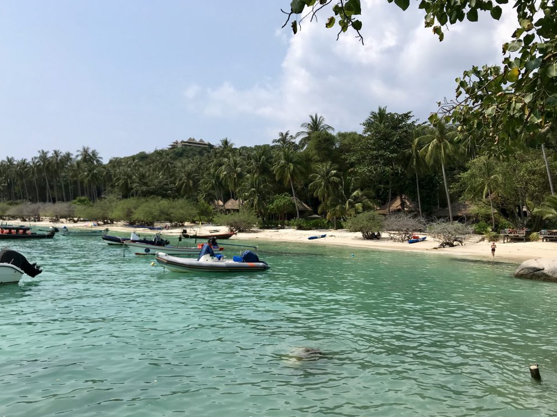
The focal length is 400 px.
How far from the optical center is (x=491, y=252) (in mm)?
32483

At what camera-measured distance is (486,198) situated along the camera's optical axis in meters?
43.2

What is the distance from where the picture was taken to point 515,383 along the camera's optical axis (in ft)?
27.4

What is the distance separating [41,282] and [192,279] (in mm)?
7526

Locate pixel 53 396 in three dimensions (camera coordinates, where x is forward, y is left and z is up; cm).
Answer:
(768, 436, -366)

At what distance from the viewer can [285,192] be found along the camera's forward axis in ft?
221

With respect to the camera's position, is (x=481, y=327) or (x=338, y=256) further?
(x=338, y=256)

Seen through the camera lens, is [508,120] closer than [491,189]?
Yes

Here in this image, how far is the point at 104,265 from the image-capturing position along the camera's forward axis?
89.0ft

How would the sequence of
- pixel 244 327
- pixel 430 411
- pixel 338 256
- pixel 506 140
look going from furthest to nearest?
pixel 338 256
pixel 244 327
pixel 430 411
pixel 506 140

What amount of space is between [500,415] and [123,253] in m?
33.0

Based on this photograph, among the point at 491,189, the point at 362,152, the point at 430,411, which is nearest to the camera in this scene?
the point at 430,411

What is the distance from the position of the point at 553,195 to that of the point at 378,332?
28.4m

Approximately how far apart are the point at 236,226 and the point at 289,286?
3615 cm

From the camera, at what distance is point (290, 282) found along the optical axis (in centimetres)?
2084

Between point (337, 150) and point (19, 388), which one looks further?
point (337, 150)

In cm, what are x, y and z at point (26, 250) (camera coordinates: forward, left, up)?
(3707, 2358, -394)

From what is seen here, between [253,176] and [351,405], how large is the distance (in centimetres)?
5431

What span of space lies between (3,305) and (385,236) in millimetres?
38887

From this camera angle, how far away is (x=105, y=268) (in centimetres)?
2573

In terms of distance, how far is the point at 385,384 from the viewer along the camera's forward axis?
8.39 meters

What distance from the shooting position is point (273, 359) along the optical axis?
9646mm

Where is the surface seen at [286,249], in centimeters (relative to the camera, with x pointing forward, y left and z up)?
(3845, -80, -404)
